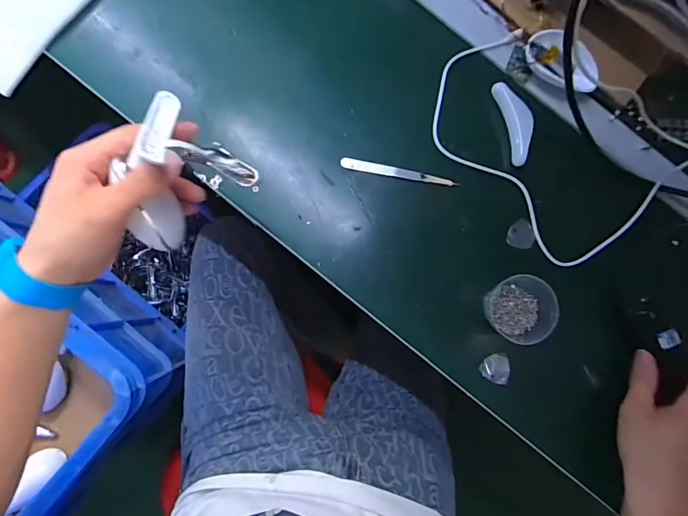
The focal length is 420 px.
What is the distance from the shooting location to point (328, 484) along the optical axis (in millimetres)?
469

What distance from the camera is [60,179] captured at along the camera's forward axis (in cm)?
29.1

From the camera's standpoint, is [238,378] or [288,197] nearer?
[288,197]

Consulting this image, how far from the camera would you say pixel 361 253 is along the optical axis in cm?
44.7

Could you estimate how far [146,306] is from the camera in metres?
0.802

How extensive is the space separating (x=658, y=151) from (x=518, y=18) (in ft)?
0.739

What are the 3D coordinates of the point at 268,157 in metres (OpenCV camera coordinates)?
(-0.079, -0.105, 0.442)

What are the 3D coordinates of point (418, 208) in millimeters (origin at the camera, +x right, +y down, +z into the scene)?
(80, -53, 452)

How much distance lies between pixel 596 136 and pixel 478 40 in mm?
173

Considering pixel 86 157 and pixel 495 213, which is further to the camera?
pixel 495 213

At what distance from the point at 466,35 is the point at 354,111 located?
15.1 cm

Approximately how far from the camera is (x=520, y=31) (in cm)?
45.8

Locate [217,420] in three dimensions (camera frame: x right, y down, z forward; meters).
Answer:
(-0.161, 0.206, 0.536)

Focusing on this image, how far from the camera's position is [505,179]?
453mm

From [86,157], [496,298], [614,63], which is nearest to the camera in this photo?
[86,157]

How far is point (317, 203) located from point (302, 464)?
0.995ft

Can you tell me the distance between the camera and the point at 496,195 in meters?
0.451

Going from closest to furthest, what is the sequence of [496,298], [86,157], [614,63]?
[86,157] → [496,298] → [614,63]

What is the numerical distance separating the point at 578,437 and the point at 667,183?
0.298m

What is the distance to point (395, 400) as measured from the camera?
0.600m

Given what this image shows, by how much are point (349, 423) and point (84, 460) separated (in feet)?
1.021

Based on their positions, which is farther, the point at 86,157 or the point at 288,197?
the point at 288,197

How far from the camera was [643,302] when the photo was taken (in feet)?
1.436
